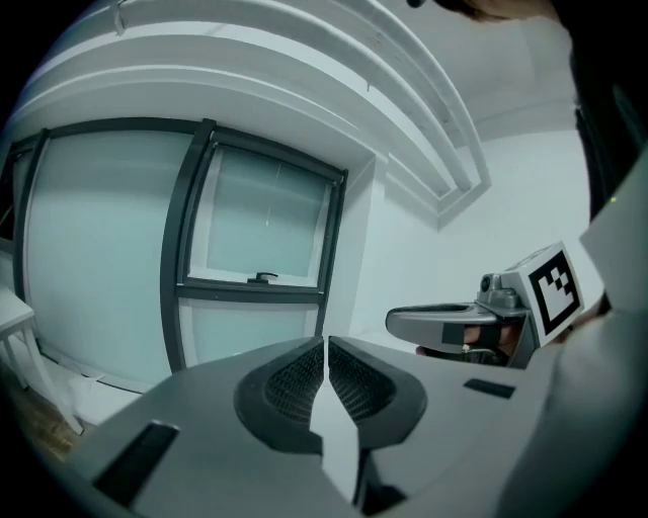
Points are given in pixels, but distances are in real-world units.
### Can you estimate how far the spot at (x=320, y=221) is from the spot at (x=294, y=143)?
Around 50.4cm.

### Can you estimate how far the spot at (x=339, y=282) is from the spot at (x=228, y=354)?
Around 84.0cm.

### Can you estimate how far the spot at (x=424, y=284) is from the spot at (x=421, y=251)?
Around 29.5cm.

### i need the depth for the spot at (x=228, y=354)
Looks like 77.1cm.

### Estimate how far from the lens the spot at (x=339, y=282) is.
It's about 89.5cm away.

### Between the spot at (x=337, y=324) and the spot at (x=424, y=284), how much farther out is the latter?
I'd say 32.1cm.

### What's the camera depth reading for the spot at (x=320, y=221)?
98.0cm.

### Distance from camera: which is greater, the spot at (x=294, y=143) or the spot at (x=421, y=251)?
The spot at (x=421, y=251), it's more distant.

